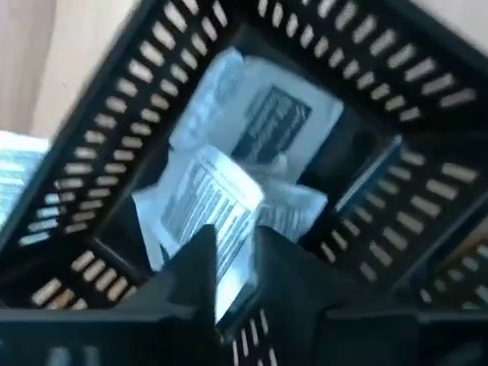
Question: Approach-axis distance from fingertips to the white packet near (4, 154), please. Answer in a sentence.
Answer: Ignoring sideways offset, the white packet near (4, 154) is ahead of the fingertips along the approach axis by 63 millimeters.

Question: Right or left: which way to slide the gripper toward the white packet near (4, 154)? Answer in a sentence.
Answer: To reach the white packet near (4, 154), the hand has to go left.

